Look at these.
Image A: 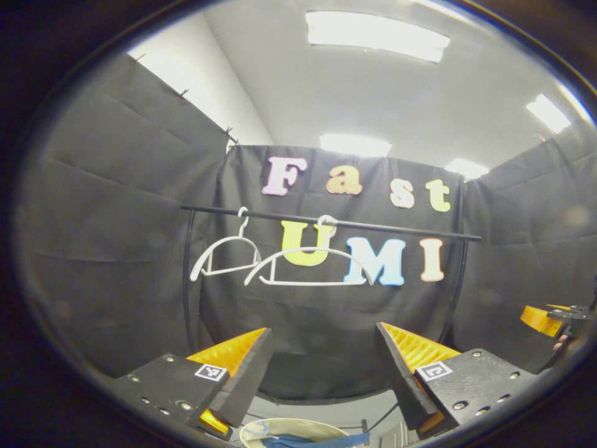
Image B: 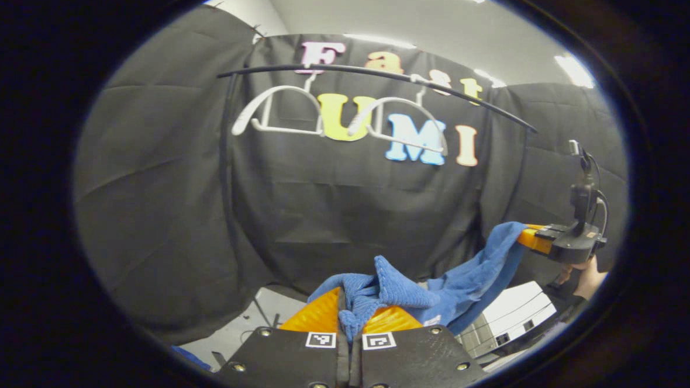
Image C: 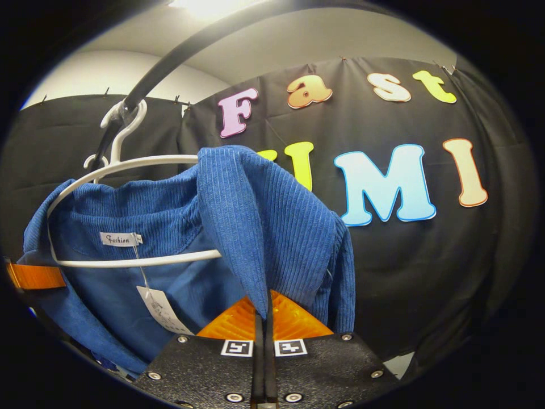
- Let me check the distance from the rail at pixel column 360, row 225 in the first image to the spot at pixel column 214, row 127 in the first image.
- Somewhere around 1.489 meters.
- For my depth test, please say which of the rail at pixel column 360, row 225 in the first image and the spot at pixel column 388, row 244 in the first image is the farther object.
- The more distant is the spot at pixel column 388, row 244 in the first image.
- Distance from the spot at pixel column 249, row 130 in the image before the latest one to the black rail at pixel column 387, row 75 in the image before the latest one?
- It's about 0.869 meters.
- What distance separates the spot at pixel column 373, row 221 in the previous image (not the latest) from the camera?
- Close to 1.112 meters.
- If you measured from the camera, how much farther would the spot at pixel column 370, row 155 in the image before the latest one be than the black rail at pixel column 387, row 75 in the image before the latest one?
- Roughly 0.687 meters farther from the camera.
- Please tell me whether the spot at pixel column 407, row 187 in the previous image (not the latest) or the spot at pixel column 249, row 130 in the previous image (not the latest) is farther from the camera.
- That's the spot at pixel column 407, row 187 in the previous image (not the latest).
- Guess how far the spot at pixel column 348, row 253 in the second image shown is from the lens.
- Maybe 1.151 meters.
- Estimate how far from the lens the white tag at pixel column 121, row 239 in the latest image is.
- The depth is 0.129 meters.
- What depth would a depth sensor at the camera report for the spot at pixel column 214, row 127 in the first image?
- 1.331 meters, roughly.
